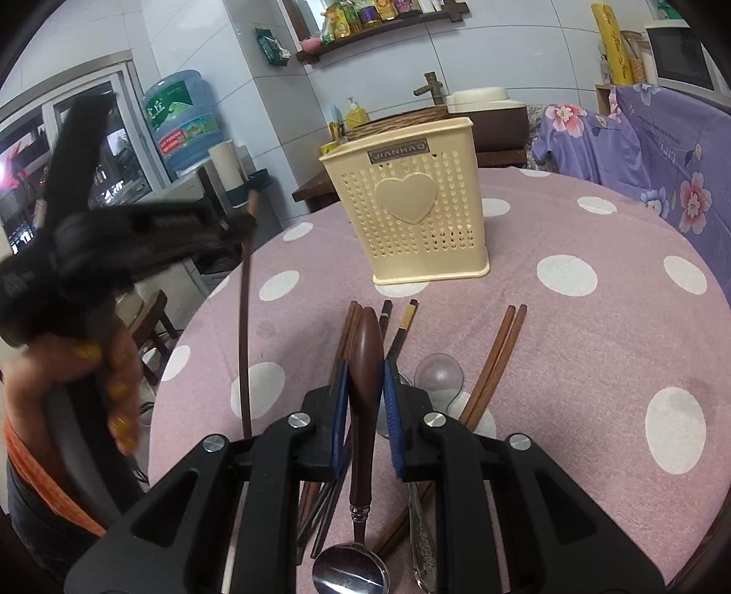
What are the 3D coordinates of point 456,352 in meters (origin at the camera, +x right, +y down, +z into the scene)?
(0.074, 0.047, 0.215)

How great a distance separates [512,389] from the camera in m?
0.17

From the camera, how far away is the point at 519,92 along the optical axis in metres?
0.80

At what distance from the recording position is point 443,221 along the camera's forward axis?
252mm

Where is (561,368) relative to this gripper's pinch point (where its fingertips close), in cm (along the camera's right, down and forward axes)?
(14.5, 1.8, 3.7)

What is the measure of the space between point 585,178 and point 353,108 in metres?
0.96

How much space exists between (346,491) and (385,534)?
4.2 cm

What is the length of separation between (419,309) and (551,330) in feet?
0.42

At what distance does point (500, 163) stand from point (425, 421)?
802 millimetres

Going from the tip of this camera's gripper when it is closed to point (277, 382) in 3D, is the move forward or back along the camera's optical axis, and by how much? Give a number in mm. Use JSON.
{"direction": "forward", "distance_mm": 123}

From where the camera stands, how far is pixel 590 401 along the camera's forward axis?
13.6 centimetres

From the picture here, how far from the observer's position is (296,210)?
42.16 inches

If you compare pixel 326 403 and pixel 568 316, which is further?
pixel 568 316

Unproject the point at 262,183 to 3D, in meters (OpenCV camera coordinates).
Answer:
(-0.370, -0.402, 0.908)

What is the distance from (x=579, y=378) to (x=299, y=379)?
0.23 m

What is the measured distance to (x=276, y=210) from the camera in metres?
1.10

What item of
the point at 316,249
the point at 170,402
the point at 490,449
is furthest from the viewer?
the point at 316,249

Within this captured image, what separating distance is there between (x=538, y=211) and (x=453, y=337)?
0.862ft

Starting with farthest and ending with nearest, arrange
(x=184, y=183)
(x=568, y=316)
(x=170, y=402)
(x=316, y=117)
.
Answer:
(x=316, y=117), (x=184, y=183), (x=170, y=402), (x=568, y=316)

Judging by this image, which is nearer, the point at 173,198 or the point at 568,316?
the point at 568,316

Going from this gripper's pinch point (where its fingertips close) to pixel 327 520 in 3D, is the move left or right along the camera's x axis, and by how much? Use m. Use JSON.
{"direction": "left", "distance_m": 0.025}

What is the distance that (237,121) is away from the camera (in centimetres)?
85.6

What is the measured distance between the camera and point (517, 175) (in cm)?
46.3

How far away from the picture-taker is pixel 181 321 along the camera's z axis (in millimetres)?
995

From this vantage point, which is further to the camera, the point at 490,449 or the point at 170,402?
the point at 170,402

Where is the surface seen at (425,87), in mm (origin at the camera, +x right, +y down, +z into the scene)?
(234, -804, 848)

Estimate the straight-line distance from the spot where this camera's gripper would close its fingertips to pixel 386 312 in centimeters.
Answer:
14.9
